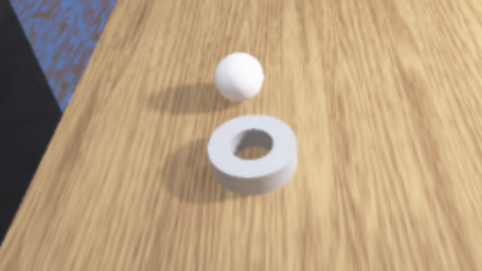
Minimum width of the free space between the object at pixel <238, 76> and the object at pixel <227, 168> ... 3 cm
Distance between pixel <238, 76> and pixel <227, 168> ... 9 cm
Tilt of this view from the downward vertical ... 47 deg
